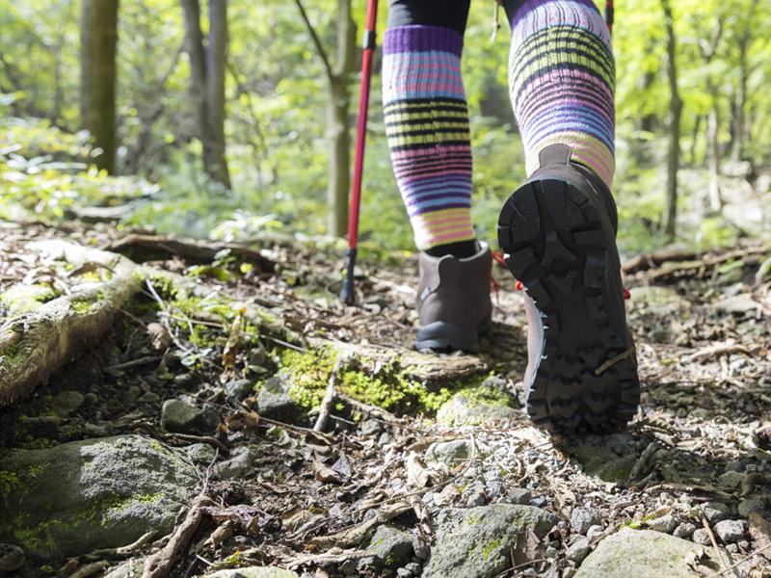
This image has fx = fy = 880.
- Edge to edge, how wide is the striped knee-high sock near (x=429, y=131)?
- About 106mm across.
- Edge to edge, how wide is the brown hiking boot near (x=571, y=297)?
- About 93mm across.
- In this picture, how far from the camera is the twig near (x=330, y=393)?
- Around 1025mm.
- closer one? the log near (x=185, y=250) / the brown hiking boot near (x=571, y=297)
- The brown hiking boot is the nearer one.
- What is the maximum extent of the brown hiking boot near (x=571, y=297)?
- Probably 273mm.
